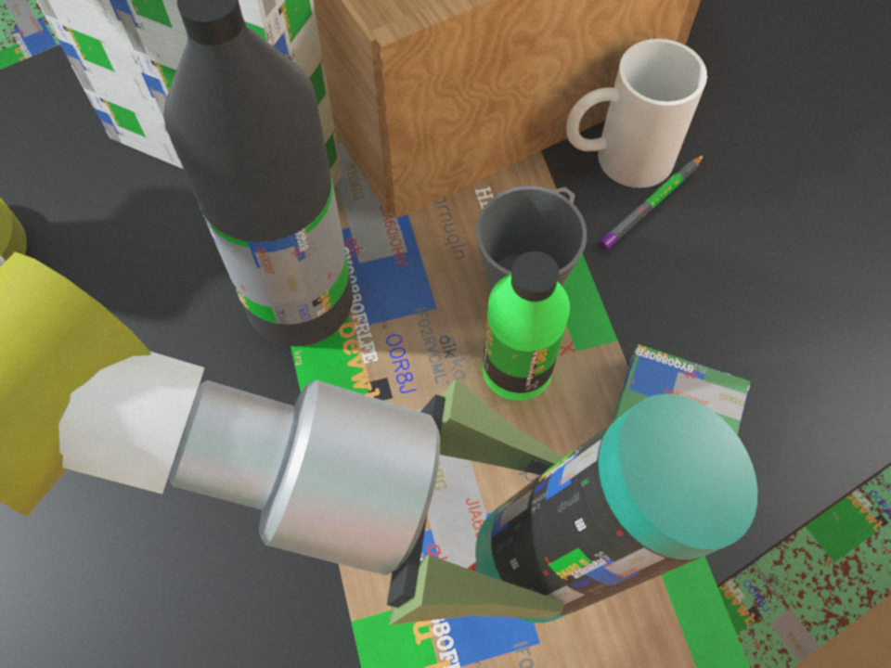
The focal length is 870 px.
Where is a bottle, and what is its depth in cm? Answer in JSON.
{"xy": [624, 507], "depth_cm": 33.7}
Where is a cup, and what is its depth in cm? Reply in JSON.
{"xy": [529, 230], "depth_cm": 70.5}
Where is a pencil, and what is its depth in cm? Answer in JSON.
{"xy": [649, 204], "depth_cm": 74.4}
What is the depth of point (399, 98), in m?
0.620
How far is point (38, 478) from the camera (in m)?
0.347
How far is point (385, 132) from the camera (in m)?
0.652
